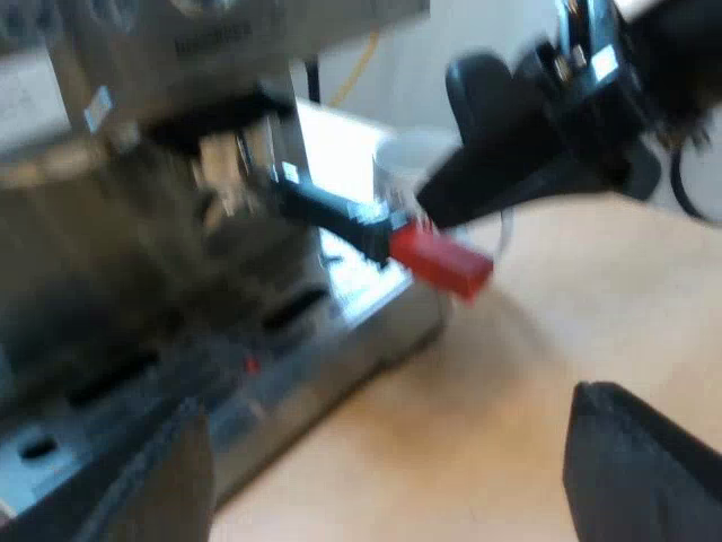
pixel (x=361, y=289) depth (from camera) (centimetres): 45.6
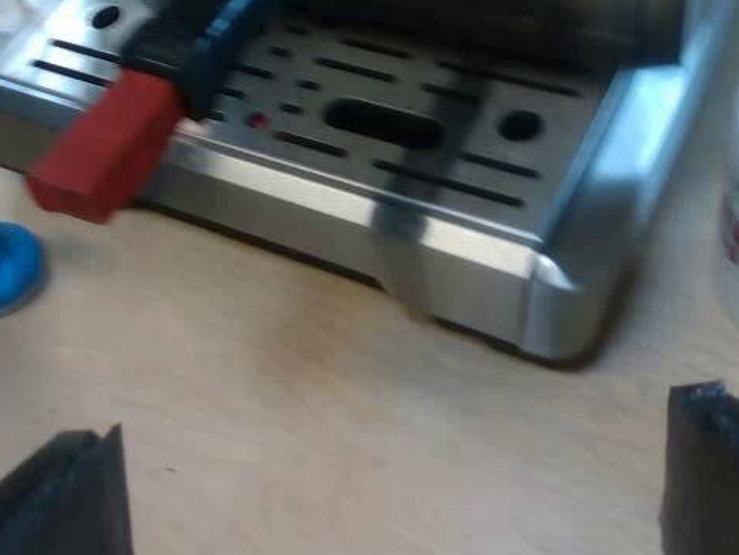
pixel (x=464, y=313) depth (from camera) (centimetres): 38.4
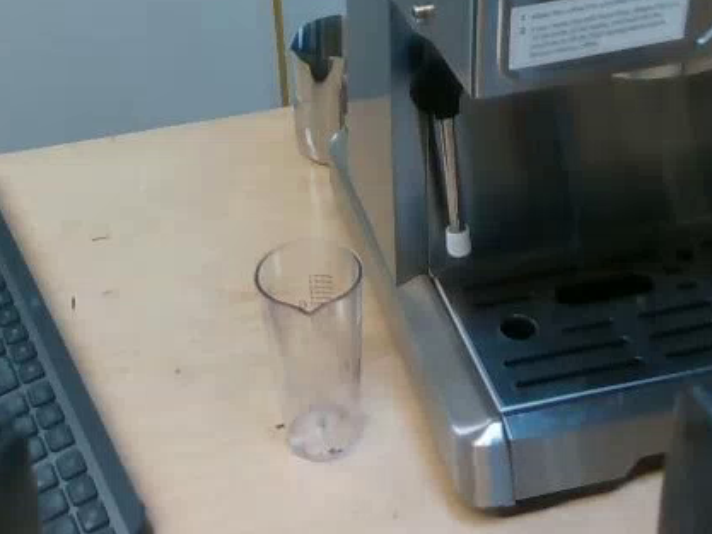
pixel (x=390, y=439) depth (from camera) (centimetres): 56.5
